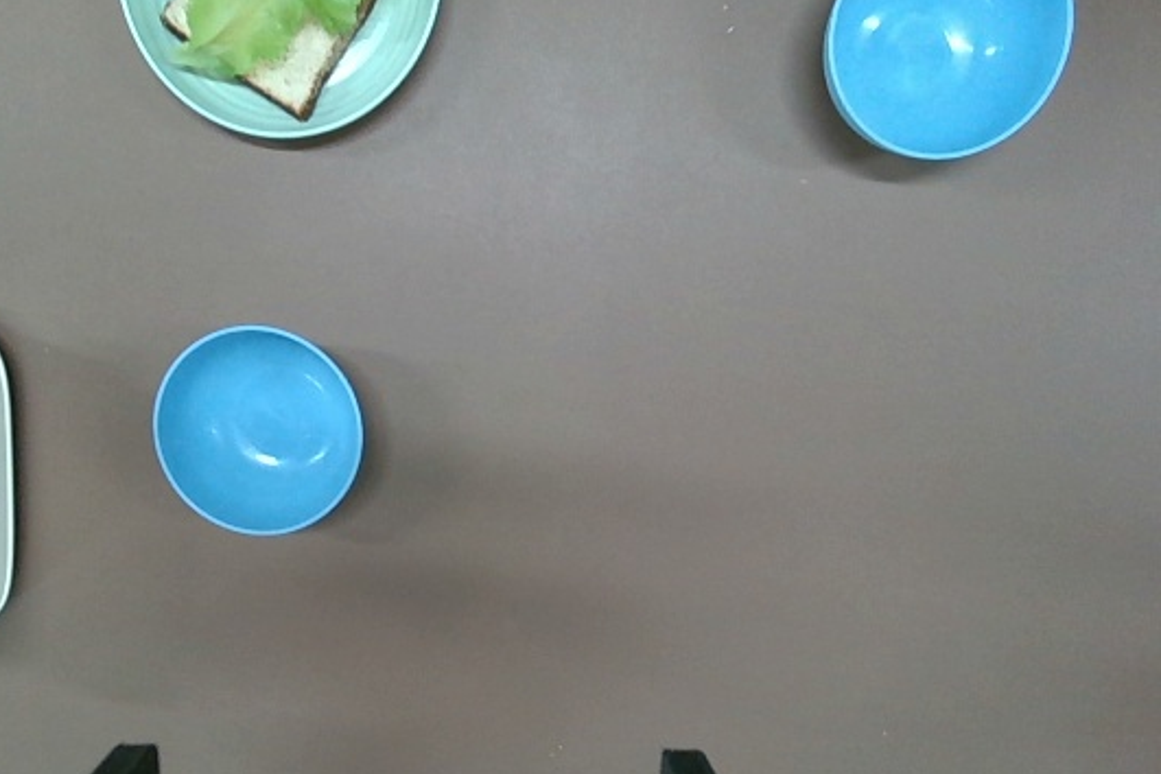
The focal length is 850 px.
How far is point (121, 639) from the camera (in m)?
0.630
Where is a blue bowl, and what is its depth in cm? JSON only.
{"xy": [950, 33], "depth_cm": 50.8}
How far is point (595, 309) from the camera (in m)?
0.563
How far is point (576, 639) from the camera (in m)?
0.613
